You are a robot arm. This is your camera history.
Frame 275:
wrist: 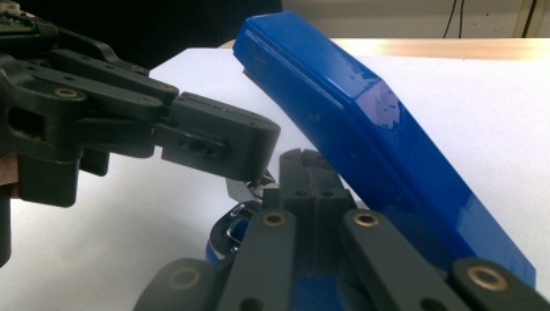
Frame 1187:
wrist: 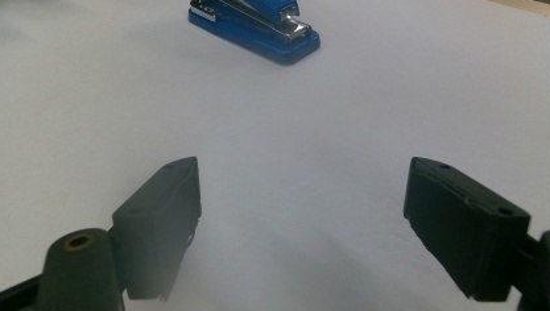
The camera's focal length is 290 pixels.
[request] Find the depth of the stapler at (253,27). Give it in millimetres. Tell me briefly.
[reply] Roughly 243 mm from the viewpoint.
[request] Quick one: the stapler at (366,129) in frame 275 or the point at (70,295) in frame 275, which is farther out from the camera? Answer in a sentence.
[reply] The point at (70,295) in frame 275 is further.
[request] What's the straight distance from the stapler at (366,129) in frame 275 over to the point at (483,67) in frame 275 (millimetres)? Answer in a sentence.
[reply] That's roughly 223 mm.
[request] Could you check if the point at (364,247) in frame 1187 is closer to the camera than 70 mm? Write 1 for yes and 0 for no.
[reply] 0
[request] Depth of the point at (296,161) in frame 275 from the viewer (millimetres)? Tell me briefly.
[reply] About 100 mm.
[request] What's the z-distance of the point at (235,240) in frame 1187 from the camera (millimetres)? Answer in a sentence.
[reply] The depth is 136 mm.
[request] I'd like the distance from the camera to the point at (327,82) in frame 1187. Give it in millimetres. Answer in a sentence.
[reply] The depth is 214 mm.
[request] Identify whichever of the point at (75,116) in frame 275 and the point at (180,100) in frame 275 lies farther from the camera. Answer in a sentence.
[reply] The point at (180,100) in frame 275, it's more distant.
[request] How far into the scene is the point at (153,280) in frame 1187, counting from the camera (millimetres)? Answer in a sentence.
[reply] It's roughly 66 mm from the lens.
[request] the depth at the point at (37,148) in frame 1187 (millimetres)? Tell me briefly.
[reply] 175 mm.
